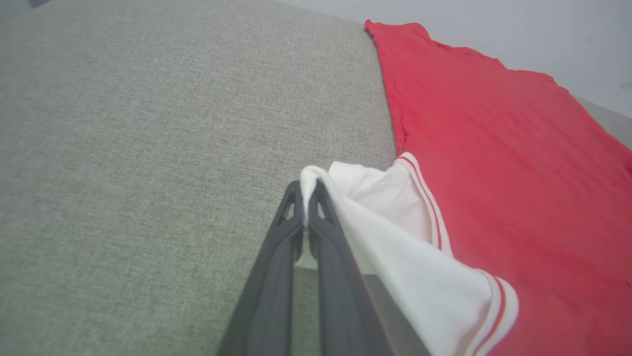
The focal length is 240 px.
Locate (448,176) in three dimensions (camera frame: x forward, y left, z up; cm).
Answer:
(19.1, -10.5, -0.5)

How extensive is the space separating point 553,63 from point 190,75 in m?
0.783

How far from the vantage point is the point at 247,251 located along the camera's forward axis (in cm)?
13.4

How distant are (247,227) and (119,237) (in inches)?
2.61

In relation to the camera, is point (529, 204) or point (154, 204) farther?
point (529, 204)

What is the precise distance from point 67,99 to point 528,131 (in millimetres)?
425

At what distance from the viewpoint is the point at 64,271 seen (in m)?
0.111

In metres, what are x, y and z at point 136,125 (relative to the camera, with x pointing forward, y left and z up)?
(0.162, 0.124, 0.030)

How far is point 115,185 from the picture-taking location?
13.7 cm

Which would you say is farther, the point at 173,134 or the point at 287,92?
the point at 287,92

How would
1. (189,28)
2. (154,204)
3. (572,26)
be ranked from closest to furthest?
(154,204) → (189,28) → (572,26)

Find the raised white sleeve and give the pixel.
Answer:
(370, 193)

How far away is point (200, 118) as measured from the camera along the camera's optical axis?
17.5cm

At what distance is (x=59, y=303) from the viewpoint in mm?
105

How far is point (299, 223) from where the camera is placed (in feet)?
0.262

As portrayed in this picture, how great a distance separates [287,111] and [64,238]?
0.518 ft

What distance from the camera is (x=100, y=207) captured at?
12.9 cm

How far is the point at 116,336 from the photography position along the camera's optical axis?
0.104m
